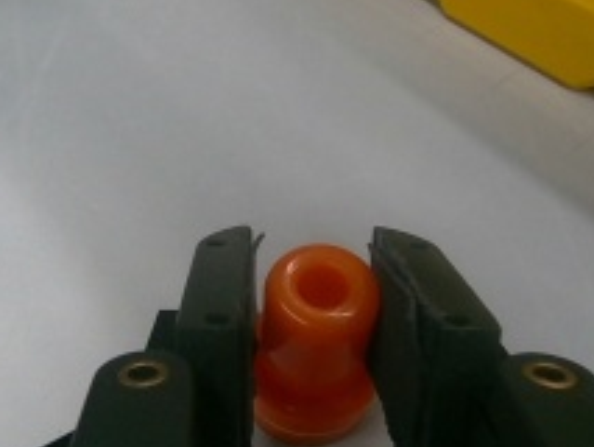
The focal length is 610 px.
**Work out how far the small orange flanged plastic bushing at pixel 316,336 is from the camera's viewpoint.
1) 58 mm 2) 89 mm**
2

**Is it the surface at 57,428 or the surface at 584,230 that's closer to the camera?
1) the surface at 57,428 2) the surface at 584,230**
1

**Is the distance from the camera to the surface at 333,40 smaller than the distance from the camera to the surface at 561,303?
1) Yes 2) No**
2

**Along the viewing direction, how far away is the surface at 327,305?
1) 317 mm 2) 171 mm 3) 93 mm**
3

